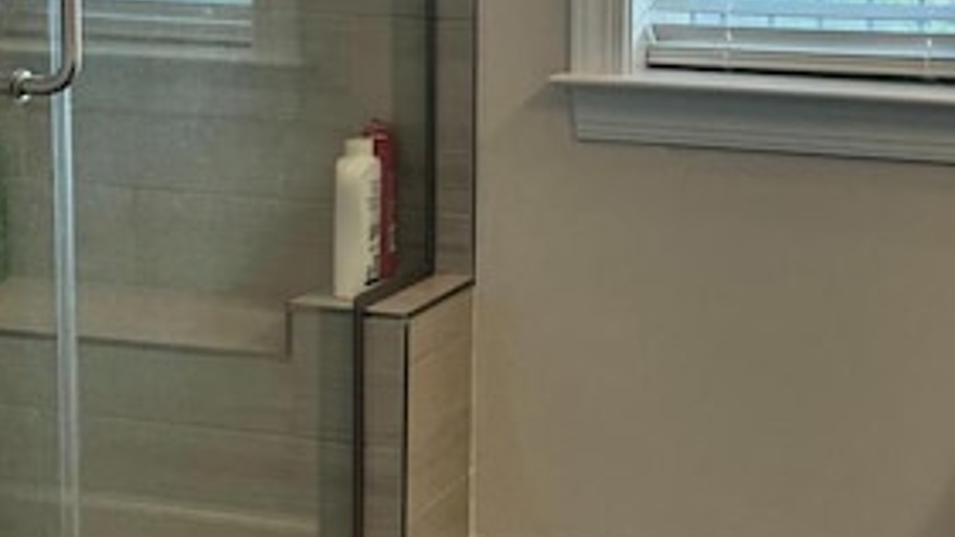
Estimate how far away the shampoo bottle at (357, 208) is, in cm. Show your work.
Endpoints: (357, 135), (353, 301)
Real size ≈ 23.6 cm
Size in the image = √((357 − 353)² + (301 − 135)²) = 166 px
Focal length ≈ 1960 px
Depth = focal length × real size ÷ size in the image = 1960 × 23.6 ÷ 166 = 278.7 cm
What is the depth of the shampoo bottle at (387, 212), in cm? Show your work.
Endpoints: (379, 121), (392, 281)
Real size ≈ 23.5 cm
Size in the image = √((392 − 379)² + (281 − 121)²) = 161 px
Depth = focal length × real size ÷ size in the image = 1960 × 23.5 ÷ 161 = 286.1 cm
